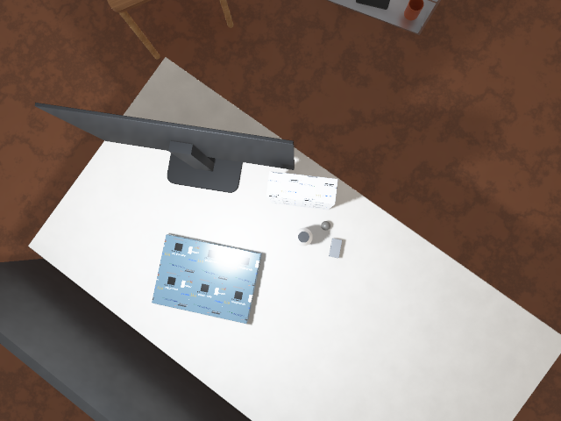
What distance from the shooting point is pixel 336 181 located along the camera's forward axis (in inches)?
40.56

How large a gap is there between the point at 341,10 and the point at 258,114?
0.619 metres

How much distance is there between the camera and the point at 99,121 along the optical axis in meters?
0.918

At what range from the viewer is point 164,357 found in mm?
1390

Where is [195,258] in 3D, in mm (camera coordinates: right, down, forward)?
(-241, 136, 1219)

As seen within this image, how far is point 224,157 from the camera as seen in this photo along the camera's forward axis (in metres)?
1.139

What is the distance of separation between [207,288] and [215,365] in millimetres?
234

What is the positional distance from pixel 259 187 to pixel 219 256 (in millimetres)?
235

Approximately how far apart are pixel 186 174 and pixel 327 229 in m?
0.448

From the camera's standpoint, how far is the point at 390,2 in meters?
2.000

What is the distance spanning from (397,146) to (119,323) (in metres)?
1.373

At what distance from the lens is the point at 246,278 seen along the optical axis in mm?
1211

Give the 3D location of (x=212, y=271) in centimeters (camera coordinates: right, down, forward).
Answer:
(-19.3, 17.3, 121.5)

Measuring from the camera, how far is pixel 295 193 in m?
1.032

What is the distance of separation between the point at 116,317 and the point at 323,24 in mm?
1557

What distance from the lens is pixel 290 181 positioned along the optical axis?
3.393ft

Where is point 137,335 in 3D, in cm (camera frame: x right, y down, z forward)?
(-47.2, 41.1, 140.2)

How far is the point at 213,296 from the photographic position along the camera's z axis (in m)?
1.211
